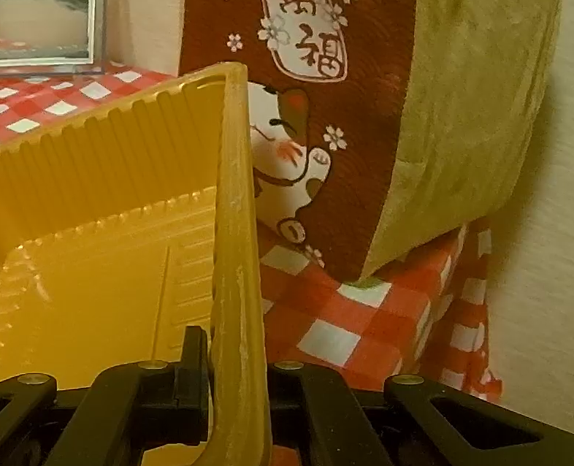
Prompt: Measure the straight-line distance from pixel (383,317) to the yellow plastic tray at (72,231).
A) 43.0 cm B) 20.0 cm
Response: B)

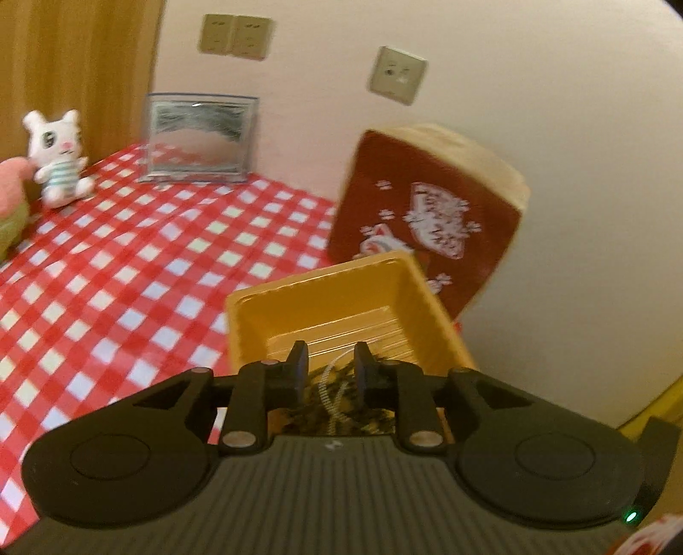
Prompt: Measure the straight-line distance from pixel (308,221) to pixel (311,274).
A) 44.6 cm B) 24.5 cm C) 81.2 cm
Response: B)

